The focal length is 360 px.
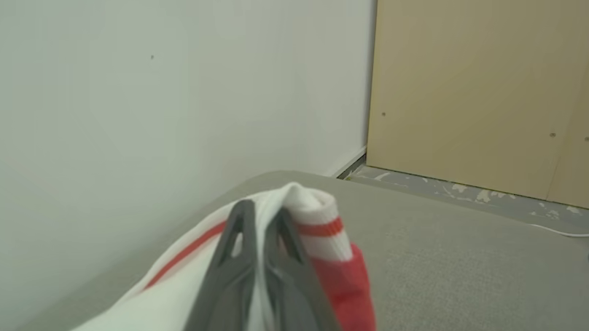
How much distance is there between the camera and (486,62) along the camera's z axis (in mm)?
1167

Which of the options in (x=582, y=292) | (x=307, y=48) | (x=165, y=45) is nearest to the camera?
(x=582, y=292)

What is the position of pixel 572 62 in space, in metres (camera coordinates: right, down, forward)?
(0.745, -0.274, 1.059)

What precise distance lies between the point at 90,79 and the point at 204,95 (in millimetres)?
232

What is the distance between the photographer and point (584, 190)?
3.585 ft

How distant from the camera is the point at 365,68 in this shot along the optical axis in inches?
53.40

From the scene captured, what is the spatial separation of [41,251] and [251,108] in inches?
20.46

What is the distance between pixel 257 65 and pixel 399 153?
2.419ft

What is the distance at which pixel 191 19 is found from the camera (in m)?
0.639

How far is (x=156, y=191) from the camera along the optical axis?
2.017 feet

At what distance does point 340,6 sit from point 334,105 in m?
0.285

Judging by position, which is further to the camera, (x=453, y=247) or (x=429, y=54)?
(x=429, y=54)

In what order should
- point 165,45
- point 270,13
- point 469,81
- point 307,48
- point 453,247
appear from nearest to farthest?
point 453,247
point 165,45
point 270,13
point 307,48
point 469,81

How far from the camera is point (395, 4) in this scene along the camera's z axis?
3.965ft

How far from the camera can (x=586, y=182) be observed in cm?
108.5

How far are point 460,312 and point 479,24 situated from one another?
1037mm

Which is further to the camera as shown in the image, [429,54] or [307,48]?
[429,54]

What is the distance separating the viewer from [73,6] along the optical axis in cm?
46.0

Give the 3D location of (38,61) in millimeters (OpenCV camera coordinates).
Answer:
(-332, -139, 428)

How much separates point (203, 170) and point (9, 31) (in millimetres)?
395

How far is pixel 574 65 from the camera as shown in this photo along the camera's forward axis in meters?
1.060

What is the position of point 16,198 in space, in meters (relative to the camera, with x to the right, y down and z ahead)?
(-0.367, 0.042, 0.414)
